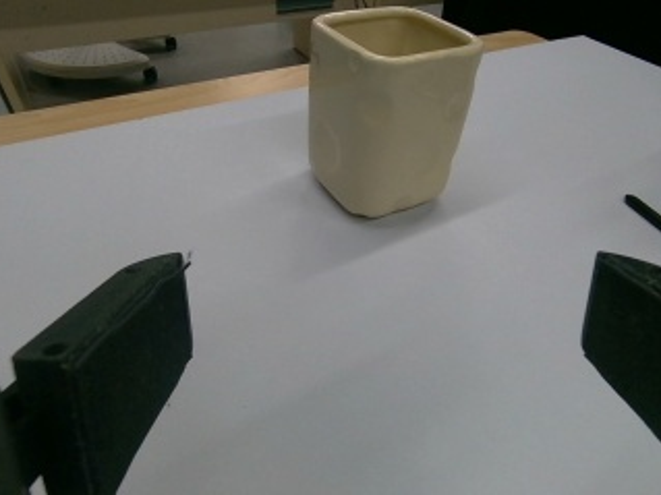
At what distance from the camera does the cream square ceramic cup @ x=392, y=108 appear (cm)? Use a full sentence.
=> From where the picture was taken, the cream square ceramic cup @ x=392, y=108 is about 23.6 cm away.
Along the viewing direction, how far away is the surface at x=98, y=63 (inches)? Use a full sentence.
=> In camera coordinates, the surface at x=98, y=63 has a depth of 63.5 in.
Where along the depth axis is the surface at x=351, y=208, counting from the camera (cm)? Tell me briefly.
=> The depth of the surface at x=351, y=208 is 28.6 cm.
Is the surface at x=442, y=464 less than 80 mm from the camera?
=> no
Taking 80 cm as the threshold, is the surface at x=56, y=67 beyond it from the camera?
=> yes
